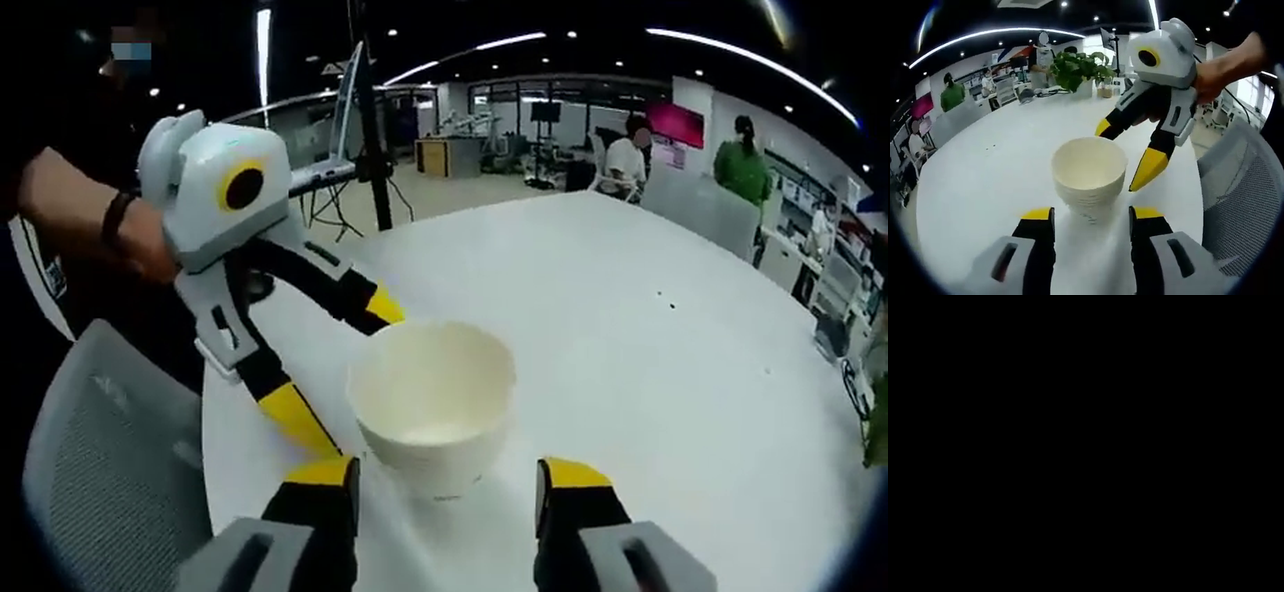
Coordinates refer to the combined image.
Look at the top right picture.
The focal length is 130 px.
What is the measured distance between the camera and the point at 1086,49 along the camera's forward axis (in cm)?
471.4

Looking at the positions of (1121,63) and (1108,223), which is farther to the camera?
(1121,63)

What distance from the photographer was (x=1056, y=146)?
1.138ft

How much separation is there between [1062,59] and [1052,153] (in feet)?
1.824

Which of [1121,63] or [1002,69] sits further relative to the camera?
[1121,63]

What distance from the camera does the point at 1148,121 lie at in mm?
441

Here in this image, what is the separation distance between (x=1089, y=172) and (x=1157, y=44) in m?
0.152

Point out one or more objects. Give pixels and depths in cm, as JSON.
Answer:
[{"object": "white table", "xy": [982, 178], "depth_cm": 24.9}, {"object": "potted plant", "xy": [1078, 67], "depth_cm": 57.5}]

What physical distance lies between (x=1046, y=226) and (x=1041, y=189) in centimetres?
17.2

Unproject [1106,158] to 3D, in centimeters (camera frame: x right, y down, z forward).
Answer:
(1.7, 1.2, 13.1)

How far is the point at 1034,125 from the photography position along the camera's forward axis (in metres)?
0.477

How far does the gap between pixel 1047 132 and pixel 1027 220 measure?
369 mm

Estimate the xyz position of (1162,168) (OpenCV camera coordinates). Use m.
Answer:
(0.073, 0.021, 0.115)

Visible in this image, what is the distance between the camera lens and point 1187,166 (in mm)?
249

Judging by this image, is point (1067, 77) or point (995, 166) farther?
point (1067, 77)

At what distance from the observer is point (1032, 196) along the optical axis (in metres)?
0.218

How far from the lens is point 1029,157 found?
0.313 metres

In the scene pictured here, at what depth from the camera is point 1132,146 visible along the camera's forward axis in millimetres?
327
